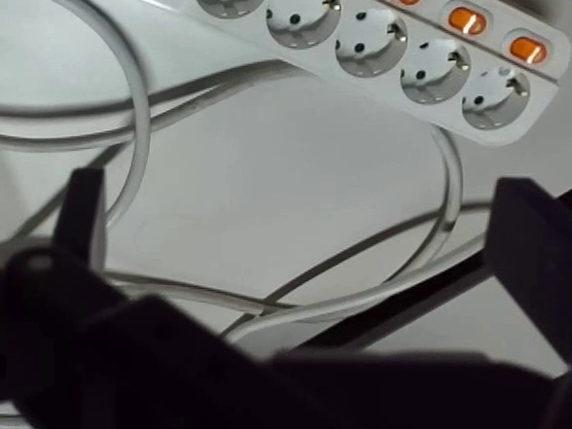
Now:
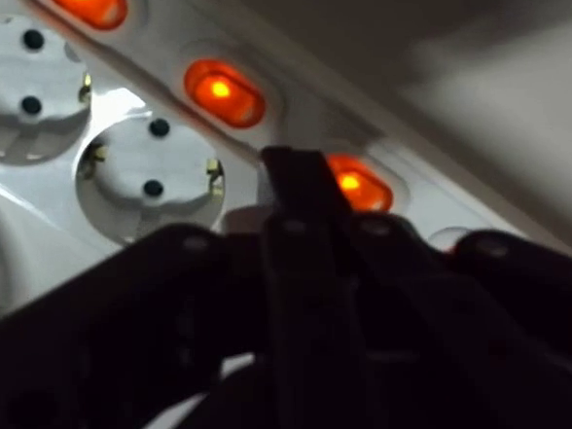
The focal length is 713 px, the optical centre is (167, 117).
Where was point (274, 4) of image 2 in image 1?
out of view
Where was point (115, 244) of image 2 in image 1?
[218, 19]
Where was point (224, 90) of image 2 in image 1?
out of view
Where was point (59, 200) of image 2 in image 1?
[186, 0]
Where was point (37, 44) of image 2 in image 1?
out of view
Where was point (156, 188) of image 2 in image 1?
out of view
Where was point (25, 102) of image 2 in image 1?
out of view
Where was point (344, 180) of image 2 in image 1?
out of view
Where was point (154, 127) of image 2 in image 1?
out of view
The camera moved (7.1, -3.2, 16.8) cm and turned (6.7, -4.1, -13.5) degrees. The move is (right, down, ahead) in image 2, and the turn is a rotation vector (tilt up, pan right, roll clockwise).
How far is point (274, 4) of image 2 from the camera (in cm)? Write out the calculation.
Same point in image 1: out of view, so can't triangulate
Estimated depth ≈ 20.3 cm
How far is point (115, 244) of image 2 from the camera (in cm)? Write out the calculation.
Same point in image 1: (218, 19)
Lens distortion: small
Corrected for the turn = (218, 19) rotated by (-6.7, 4.1, 13.5) degrees = (280, 122)
Disparity in x = 280 - 115 = 165 px
Pixels from centre = 280 - 167 = 113 px
Depth = (focal length * move right - pixels from centre * move ahead) / disparity = (713 * 7.1 - 113 * 16.8) / 165 = (5062.3 - 1898.4) / 165 = 3163.9 / 165 = 19.2 cm
